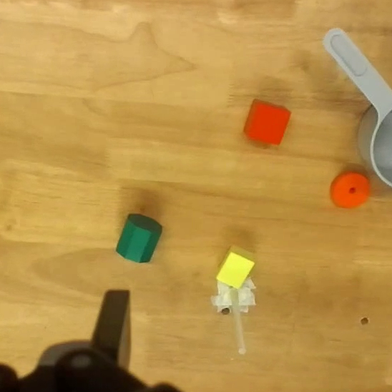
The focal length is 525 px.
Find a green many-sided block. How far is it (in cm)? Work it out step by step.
Position in the image: (139, 238)
Endpoints: (131, 261), (147, 216)
Span in pixels = √((147 - 131)² + (261 - 216)²) = 48 px
Actual span ≈ 4.9 cm
Distance = focal length · actual span / span in pixels = 525 · 4.9 / 48 = 53.6 cm
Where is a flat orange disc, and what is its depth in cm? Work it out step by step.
Position in the image: (349, 190)
Endpoints: (329, 189), (370, 189)
Span in pixels = 370 - 329 = 41 px
Actual span ≈ 4.1 cm
Distance = focal length · actual span / span in pixels = 525 · 4.1 / 41 = 52.5 cm
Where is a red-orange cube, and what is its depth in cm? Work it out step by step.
Position in the image: (266, 122)
Endpoints: (260, 145), (271, 103)
Span in pixels = √((271 - 260)² + (145 - 103)²) = 43 px
Actual span ≈ 3.8 cm
Distance = focal length · actual span / span in pixels = 525 · 3.8 / 43 = 46.4 cm
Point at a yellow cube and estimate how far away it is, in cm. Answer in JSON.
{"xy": [235, 267], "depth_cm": 53.8}
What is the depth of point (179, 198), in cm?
54.2
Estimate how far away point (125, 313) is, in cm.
13.9
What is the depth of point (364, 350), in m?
0.615
